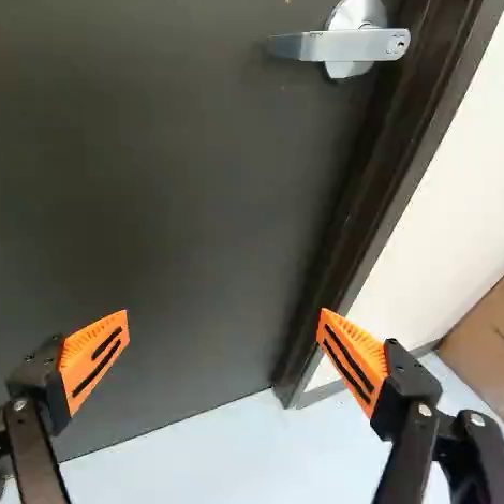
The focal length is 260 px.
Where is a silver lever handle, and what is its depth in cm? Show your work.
Location: (368, 43)
Edges: (268, 46), (409, 43)
Apparent size = sqrt((409 - 268)^2 + (46 - 43)^2) = 141 px
Real size ≈ 13.9 cm
Depth = focal length * real size / apparent size = 260 * 13.9 / 141 = 25.6 cm
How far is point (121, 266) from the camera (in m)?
0.390
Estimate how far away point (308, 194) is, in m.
0.416
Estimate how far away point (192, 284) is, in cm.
45.9
